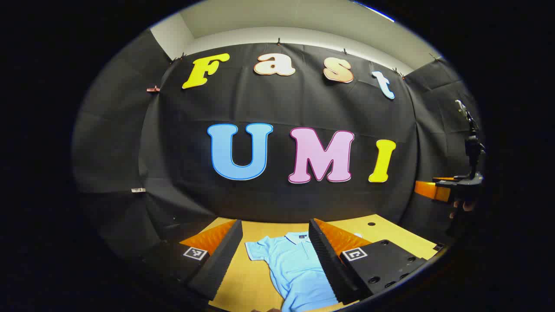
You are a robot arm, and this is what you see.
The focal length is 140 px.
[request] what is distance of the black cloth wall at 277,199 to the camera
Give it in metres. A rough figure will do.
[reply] 0.70 metres
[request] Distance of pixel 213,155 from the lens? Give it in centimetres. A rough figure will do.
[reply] 67 centimetres
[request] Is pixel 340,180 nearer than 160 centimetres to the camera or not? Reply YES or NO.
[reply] YES
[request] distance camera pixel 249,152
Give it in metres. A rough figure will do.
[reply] 0.67 metres
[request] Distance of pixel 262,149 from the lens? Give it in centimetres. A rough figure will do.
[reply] 67 centimetres
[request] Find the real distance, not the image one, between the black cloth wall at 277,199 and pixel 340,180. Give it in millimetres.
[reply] 355 millimetres
